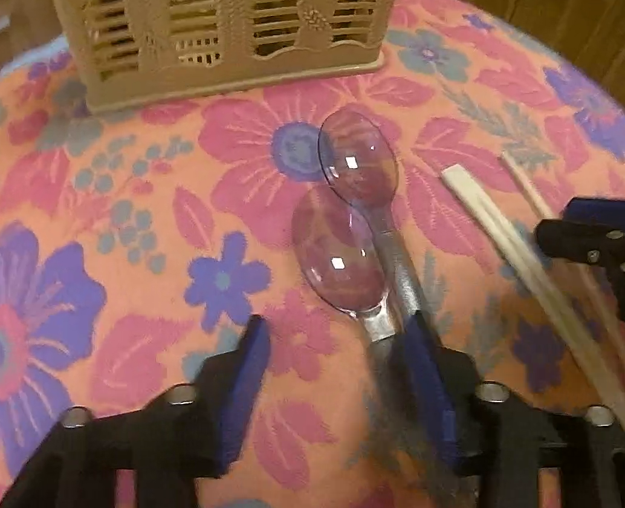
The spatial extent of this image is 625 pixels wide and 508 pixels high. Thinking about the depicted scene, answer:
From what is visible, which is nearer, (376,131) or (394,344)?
(394,344)

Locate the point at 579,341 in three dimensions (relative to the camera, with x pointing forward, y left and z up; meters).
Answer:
(0.133, -0.120, -0.042)

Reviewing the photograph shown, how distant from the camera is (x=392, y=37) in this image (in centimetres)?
23.1

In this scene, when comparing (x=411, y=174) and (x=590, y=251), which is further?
(x=411, y=174)

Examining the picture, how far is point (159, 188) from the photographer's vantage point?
0.16 meters

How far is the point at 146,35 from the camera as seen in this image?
0.483 feet

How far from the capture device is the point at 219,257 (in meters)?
0.14

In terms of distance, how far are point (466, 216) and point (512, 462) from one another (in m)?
0.13

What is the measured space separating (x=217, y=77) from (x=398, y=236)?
0.13 meters

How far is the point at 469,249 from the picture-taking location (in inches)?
6.08

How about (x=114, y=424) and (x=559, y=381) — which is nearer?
(x=114, y=424)

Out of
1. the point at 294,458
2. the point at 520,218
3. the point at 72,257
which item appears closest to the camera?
the point at 294,458

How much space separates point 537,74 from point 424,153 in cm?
16.4

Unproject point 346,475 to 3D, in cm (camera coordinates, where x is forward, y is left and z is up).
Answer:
(11.1, -1.0, -7.6)

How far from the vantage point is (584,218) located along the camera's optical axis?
14.9 cm

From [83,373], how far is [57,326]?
0.077ft

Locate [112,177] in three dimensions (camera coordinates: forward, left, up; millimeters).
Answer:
(159, 97, 35)

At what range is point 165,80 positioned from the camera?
17.4 centimetres

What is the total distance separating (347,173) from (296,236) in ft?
0.13

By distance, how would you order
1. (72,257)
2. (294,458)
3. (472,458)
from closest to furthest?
(472,458) < (294,458) < (72,257)

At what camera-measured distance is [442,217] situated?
0.529 feet

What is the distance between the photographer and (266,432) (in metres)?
0.12

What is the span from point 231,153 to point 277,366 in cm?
10.0
